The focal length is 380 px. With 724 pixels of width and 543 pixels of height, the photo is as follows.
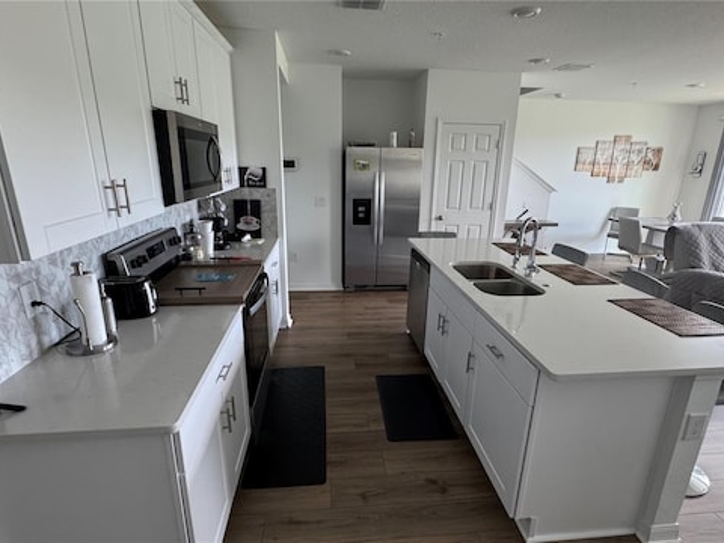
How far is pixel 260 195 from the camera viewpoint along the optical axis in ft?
11.4

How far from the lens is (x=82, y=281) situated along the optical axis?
50.9 inches

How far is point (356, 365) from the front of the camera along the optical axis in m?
3.01

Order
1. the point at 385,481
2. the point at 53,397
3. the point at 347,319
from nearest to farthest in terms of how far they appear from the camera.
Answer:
1. the point at 53,397
2. the point at 385,481
3. the point at 347,319

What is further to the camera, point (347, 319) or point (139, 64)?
point (347, 319)

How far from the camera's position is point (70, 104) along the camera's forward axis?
1.11 meters

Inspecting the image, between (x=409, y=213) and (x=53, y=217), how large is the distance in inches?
152

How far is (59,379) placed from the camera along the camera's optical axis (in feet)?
4.00

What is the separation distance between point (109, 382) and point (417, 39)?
3.34 meters

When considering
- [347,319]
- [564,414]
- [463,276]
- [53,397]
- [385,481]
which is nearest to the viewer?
[53,397]

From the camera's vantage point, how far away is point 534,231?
2443 millimetres

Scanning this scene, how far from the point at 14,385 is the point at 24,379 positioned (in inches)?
1.3

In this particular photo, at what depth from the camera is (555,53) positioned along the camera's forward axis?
11.5 ft

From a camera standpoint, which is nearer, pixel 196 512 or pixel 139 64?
pixel 196 512

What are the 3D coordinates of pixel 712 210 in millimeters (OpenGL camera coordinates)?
(5875, 1024, -6250)

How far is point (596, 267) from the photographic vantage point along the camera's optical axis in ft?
20.2

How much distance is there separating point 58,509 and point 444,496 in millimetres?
1536

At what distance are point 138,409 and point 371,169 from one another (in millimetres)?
3706

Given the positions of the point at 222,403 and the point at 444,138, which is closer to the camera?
the point at 222,403

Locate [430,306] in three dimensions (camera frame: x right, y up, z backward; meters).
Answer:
(0.51, -0.26, -2.79)

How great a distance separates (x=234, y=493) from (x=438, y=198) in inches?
154

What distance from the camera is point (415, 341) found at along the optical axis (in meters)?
3.27

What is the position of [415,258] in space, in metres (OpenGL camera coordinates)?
(0.45, 0.11, -3.14)
